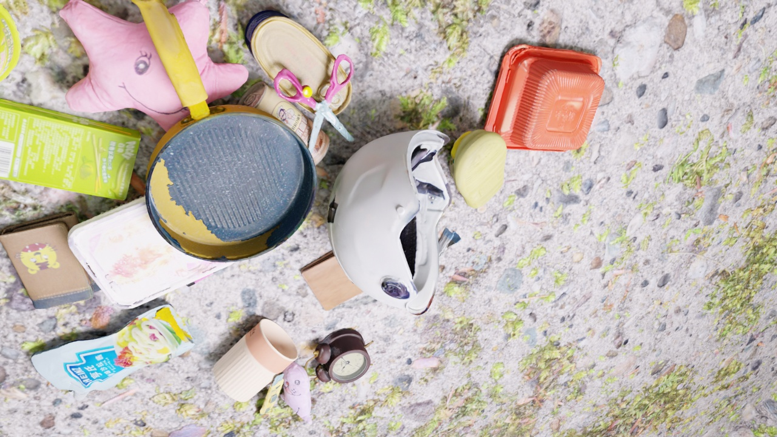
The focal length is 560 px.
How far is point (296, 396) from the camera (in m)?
0.922
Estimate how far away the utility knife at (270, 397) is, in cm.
92.0
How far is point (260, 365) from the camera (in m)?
0.844
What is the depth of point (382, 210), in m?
0.699
